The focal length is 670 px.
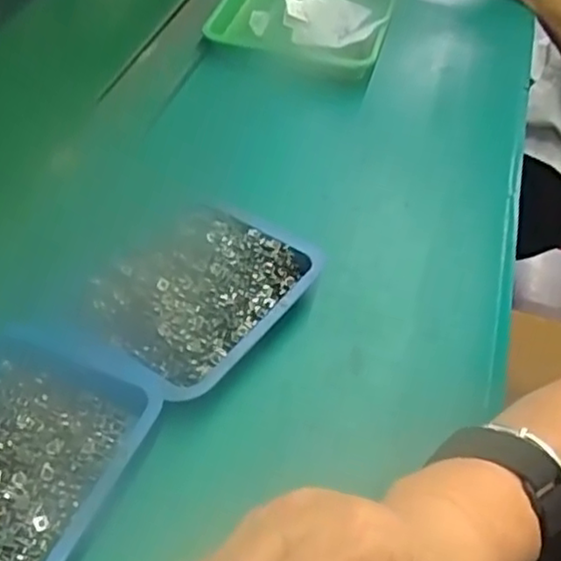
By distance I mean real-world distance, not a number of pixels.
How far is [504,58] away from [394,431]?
1.803 feet

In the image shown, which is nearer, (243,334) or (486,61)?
(243,334)

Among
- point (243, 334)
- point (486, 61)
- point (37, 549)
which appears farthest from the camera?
point (486, 61)

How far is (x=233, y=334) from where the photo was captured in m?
0.391

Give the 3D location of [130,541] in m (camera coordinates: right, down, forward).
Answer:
(-0.080, 0.140, 0.342)

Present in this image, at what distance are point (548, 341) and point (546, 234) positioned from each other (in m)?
0.189

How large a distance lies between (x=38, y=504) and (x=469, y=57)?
26.79 inches

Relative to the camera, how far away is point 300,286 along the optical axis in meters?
0.424

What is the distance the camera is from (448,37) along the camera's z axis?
0.787 meters

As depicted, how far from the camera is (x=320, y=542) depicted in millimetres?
180

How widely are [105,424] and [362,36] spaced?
1.707 feet

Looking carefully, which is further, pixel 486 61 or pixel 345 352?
pixel 486 61

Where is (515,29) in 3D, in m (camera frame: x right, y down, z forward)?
(0.258, -0.274, 0.794)

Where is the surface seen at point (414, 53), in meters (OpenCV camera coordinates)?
(0.148, -0.249, 0.793)

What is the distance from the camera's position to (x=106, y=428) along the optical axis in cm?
35.5

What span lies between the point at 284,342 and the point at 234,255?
6.4cm

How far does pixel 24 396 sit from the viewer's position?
0.357 meters

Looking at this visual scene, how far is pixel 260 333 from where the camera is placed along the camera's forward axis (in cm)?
39.3

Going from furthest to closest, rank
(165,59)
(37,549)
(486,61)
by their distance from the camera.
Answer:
(486,61)
(165,59)
(37,549)

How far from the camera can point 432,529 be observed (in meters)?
0.221

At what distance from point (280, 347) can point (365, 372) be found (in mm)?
55

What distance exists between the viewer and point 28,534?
0.306 meters
